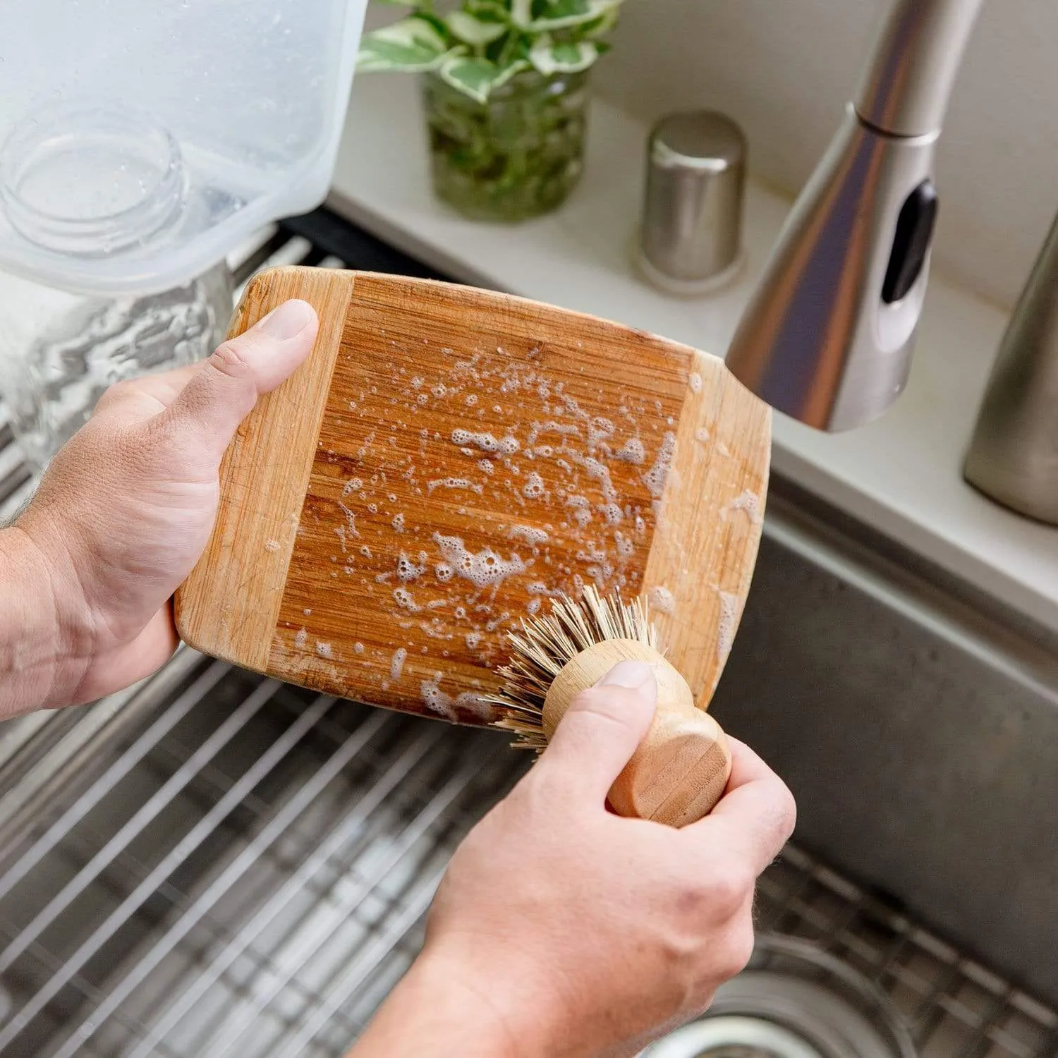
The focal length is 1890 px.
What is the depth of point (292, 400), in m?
0.64
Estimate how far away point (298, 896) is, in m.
0.75
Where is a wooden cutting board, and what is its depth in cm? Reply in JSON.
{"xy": [472, 492], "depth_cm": 63.9}
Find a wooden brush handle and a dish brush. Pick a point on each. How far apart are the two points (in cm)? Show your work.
Wooden brush handle: pixel (666, 745), depth ≈ 57.6 cm
Dish brush: pixel (579, 666), depth ≈ 60.0 cm
Gap across the image ≈ 3.4 cm
Depth gap = 60.0 − 57.6 = 2.4 cm
Straight-line distance = √(gap across the image² + depth gap²) = √(3.4² + 2.4²) = 4.2 cm
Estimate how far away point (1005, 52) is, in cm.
69.3
